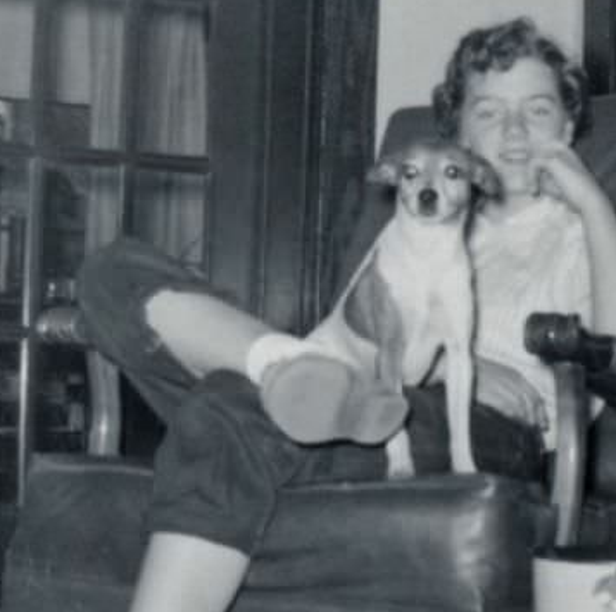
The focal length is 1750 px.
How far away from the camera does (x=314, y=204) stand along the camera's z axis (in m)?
4.01

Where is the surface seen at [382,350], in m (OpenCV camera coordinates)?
(0.10, 0.06, 2.43)

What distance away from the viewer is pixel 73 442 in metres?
4.04

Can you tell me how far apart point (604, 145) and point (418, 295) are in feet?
1.51

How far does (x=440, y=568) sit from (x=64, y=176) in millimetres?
2213

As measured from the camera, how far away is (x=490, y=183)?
249 cm

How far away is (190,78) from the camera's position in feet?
13.4

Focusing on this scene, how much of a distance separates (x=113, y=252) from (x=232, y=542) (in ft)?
1.53

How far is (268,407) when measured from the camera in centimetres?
206

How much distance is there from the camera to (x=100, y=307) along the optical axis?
2331 millimetres

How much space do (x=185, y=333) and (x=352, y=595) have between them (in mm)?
398

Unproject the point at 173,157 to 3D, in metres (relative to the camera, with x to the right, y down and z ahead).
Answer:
(-0.31, -0.34, 4.04)

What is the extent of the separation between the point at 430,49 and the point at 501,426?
1951 millimetres

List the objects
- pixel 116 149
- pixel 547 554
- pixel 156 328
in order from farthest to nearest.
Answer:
pixel 116 149 > pixel 156 328 > pixel 547 554

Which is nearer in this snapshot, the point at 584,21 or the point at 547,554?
the point at 547,554

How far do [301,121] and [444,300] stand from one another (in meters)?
1.72

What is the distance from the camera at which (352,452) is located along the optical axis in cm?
223

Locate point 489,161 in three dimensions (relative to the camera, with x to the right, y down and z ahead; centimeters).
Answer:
(27, -21, 256)

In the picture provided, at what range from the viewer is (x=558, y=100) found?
261 centimetres

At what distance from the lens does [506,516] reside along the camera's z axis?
6.57 feet

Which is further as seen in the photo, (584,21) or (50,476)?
(584,21)

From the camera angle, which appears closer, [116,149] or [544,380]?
[544,380]

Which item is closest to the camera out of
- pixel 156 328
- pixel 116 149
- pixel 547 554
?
pixel 547 554
